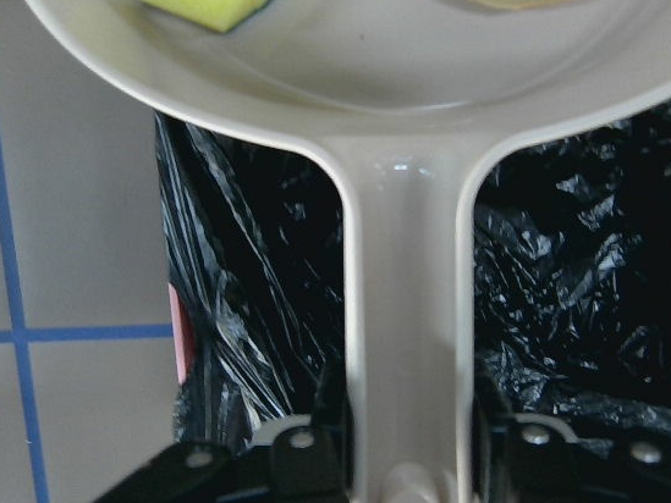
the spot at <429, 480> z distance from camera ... 13.6 centimetres
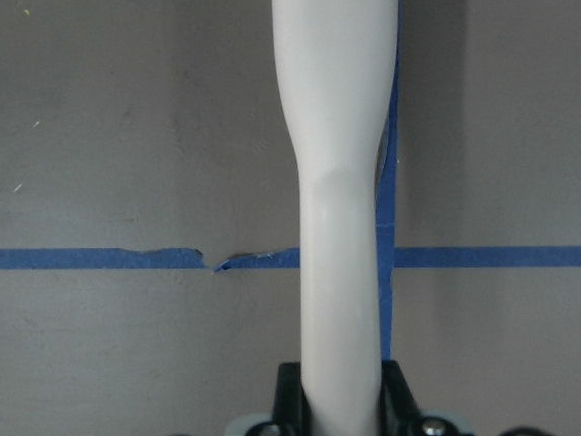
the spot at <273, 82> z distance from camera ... 20.4 centimetres
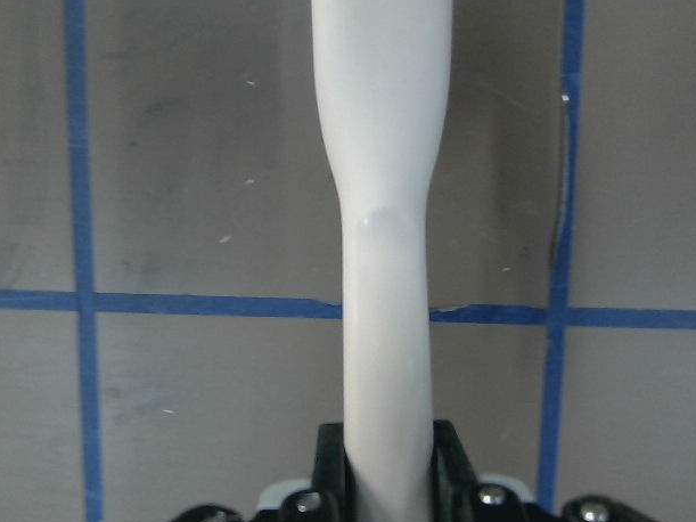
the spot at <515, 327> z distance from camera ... 26.5 centimetres
